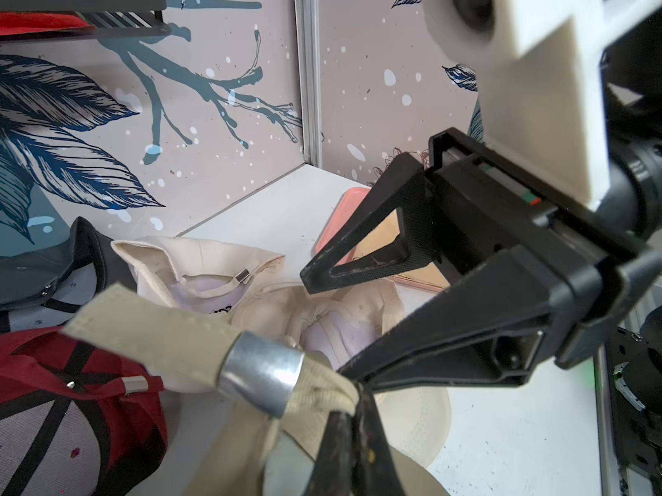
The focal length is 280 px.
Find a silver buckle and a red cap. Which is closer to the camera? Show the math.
Silver buckle: pixel (260, 373), depth: about 7.8 cm
Red cap: pixel (51, 420), depth: about 29.7 cm
Compare the depths: 7.8 < 29.7
Answer: silver buckle
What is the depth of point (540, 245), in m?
0.087
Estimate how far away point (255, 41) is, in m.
0.623
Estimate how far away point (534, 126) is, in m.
0.091
